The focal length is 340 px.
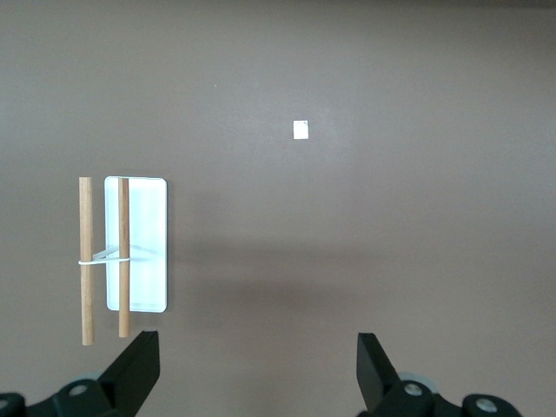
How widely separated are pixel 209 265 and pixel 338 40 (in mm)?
445

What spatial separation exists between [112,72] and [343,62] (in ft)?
1.286

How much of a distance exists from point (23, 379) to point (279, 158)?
2.066 ft

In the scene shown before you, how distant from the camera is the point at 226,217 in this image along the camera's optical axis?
1.945ft

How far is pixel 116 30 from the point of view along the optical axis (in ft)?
1.838

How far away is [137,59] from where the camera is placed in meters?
0.565

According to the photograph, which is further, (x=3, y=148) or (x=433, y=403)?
(x=3, y=148)

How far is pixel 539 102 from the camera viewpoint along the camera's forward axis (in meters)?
0.568

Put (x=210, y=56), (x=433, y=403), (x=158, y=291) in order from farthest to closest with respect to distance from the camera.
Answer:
(x=158, y=291) → (x=210, y=56) → (x=433, y=403)

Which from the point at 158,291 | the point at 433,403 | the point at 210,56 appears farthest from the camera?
the point at 158,291

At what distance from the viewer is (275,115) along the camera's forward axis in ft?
1.882

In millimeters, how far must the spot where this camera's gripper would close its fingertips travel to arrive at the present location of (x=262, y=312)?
462

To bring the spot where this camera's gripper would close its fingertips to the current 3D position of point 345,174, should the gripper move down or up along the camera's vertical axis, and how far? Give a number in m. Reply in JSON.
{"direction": "up", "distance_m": 0.128}

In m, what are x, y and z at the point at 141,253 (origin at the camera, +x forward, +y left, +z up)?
(0.596, 0.248, -0.073)

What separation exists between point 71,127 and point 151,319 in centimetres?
36.7

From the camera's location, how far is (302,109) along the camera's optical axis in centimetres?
57.2

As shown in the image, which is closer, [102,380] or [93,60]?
[102,380]

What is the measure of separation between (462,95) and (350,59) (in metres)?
0.201

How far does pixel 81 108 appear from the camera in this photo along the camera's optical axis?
22.61 inches

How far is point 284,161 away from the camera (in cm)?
58.2

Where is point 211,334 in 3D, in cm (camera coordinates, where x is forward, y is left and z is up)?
(61.5, 12.7, -22.5)

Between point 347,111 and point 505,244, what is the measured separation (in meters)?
0.368

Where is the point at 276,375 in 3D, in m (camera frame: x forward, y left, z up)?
(0.622, 0.007, -0.304)

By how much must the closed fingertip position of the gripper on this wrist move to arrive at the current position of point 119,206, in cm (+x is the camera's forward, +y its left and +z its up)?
(32.1, 22.3, 7.1)

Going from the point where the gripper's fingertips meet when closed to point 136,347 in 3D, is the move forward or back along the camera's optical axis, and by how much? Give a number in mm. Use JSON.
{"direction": "back", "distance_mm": 33}

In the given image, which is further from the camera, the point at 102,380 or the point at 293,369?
the point at 293,369

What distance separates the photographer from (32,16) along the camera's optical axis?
1.832 ft
